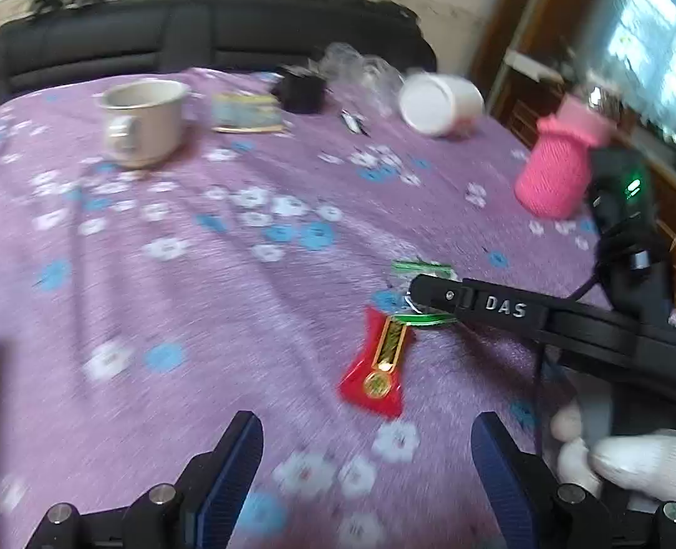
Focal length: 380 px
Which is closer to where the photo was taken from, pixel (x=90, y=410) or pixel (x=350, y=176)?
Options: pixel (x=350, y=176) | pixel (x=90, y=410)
pixel (x=90, y=410)
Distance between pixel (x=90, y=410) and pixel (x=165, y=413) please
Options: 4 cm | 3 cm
4 cm
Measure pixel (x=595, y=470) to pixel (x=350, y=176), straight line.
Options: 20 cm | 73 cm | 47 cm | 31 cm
31 cm
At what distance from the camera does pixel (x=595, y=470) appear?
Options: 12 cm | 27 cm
12 cm
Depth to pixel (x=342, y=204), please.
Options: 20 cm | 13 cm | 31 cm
31 cm
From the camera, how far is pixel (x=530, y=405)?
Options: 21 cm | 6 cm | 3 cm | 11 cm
21 cm
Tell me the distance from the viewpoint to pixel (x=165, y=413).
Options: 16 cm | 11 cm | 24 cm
16 cm
